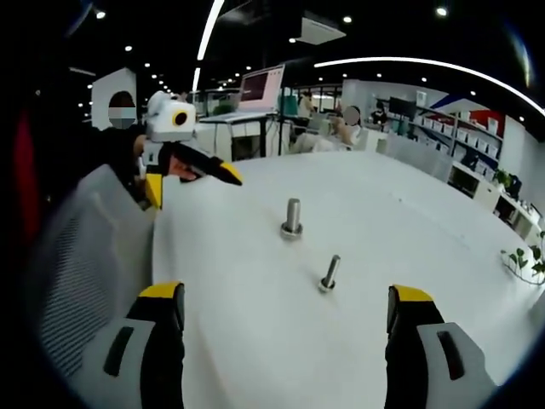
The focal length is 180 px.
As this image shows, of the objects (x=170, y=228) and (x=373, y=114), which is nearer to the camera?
(x=170, y=228)

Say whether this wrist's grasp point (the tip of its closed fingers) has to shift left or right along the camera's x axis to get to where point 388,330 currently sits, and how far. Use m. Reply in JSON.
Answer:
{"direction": "right", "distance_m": 0.053}

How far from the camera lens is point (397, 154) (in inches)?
38.47

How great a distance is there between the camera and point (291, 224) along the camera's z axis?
0.279 meters

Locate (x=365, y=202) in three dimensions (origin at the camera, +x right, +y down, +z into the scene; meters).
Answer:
(0.216, -0.015, 0.415)

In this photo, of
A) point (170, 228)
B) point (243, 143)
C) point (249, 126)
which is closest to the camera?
point (170, 228)

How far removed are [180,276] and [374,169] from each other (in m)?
0.746

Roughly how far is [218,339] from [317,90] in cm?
570.6

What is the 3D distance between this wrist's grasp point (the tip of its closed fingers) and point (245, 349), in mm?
90

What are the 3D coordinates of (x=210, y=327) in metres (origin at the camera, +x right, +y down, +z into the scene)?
(-0.075, 0.130, 0.156)

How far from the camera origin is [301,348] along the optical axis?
0.142 meters

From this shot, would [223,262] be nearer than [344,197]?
Yes

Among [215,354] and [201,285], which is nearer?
[215,354]

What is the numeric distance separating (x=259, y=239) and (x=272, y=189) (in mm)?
190

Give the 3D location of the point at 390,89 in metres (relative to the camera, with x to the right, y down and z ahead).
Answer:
(2.862, -3.050, 3.232)

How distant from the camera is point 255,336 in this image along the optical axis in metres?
0.154

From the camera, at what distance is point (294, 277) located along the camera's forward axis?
226mm

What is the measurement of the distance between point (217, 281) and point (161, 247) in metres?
0.130

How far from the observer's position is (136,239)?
0.786 feet

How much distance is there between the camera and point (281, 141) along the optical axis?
2.269 meters

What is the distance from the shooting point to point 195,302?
18.0 centimetres

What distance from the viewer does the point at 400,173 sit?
2.228 feet

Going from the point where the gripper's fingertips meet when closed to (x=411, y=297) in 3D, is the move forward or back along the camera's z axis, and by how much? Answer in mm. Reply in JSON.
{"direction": "back", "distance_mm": 53}

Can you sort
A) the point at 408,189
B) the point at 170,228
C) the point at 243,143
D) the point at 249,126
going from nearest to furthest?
the point at 170,228 < the point at 408,189 < the point at 249,126 < the point at 243,143

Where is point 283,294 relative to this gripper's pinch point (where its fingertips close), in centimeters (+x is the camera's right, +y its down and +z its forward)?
(0.2, 4.2, 7.7)

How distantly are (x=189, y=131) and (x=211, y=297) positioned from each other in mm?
246

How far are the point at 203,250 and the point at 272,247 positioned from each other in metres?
0.107
